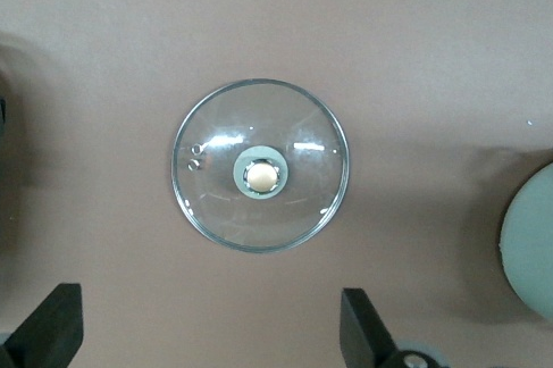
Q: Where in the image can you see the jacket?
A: I can't tell, because I don't see any jacket.
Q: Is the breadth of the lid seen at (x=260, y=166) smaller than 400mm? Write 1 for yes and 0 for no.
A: 1
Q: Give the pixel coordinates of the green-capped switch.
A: I don't see the green-capped switch anywhere in the frame.
